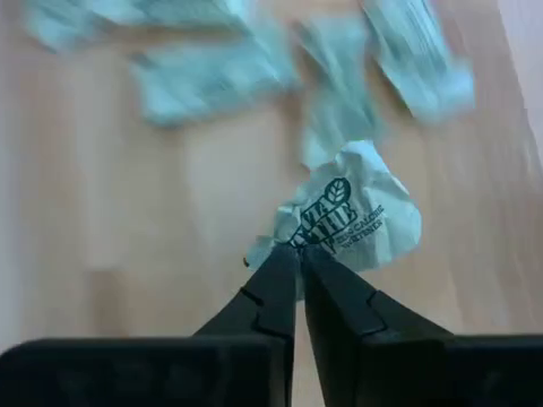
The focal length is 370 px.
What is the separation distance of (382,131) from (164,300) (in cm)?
10.3

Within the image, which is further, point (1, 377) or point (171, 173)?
point (171, 173)

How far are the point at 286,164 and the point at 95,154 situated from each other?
7.3 centimetres

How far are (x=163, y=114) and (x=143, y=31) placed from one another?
1.67 inches

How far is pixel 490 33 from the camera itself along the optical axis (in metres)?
0.145

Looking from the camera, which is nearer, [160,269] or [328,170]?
[328,170]

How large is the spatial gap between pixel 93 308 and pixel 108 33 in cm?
10.7

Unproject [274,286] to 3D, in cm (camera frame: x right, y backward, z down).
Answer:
(0.1, -7.7, 1.7)

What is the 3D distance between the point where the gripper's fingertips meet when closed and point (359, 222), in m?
0.020

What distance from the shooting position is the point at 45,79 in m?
0.145

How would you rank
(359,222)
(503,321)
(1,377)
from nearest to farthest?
1. (1,377)
2. (359,222)
3. (503,321)

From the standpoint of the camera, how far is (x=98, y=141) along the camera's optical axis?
142mm

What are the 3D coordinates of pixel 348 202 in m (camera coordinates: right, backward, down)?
(0.021, -0.103, 0.000)

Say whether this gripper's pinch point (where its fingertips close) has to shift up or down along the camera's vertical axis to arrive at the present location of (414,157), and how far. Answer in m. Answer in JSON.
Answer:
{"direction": "up", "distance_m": 0.035}

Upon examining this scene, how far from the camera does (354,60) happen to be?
136 millimetres

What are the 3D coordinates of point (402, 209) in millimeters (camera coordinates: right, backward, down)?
(36, -102, 2)

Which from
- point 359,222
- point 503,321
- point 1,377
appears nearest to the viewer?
point 1,377

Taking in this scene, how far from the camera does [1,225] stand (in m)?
0.139

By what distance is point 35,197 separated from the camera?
0.458 ft

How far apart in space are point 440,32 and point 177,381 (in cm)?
15.5

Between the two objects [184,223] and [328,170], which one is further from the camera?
[184,223]

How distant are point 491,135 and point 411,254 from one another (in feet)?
0.185

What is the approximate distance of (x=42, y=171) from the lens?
0.141 metres

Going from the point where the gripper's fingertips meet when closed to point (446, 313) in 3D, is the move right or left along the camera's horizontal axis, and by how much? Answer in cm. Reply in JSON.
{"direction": "right", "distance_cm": 5.2}

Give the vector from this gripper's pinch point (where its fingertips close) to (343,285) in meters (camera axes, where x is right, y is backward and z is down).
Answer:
(0.004, 0.031, -0.001)

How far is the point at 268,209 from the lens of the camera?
0.138 m

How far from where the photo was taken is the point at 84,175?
0.461 ft
